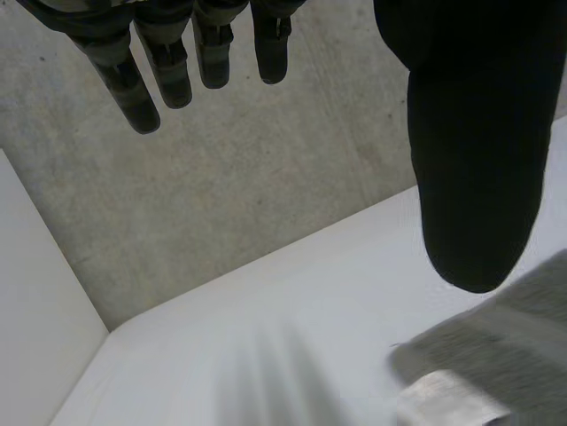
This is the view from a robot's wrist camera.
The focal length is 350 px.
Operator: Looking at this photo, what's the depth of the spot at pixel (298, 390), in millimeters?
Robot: about 316 mm
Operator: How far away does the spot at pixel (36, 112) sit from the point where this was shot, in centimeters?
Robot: about 58.0 cm
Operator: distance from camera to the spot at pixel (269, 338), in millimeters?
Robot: about 411 mm
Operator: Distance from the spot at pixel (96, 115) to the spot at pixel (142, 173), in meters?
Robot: about 0.122 m
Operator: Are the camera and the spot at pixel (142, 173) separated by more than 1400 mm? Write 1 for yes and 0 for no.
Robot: 0
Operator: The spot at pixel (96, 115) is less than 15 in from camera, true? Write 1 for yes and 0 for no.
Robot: 0
